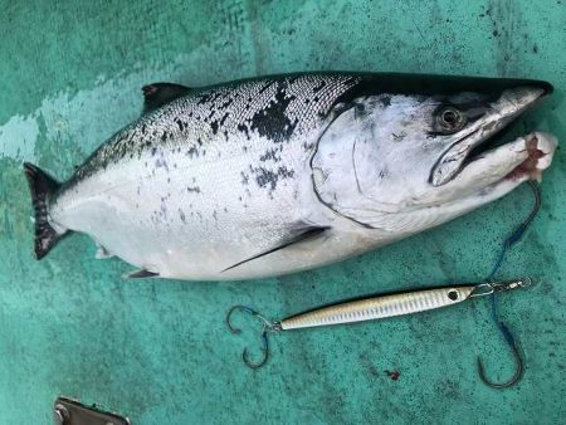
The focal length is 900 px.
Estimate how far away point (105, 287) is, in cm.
115.0
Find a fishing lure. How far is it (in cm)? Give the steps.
Location: (372, 311)
Edges: (232, 331), (528, 283)
Size in pixels = √((528 − 232)² + (331 − 283)²) = 300 px
Physical size ≈ 29.3 cm
Distance from the camera = focal length × physical size ÷ size in pixels = 900 × 29.3 ÷ 300 = 87.9 cm
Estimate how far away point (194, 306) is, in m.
1.05
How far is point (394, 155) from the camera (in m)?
0.76
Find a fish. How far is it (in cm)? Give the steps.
Location: (292, 170)
Edges: (35, 211), (552, 136)
Size in pixels = √((552 − 35)² + (211 − 136)²) = 522 px
Physical size ≈ 47.8 cm
Distance from the camera = focal length × physical size ÷ size in pixels = 900 × 47.8 ÷ 522 = 82.4 cm
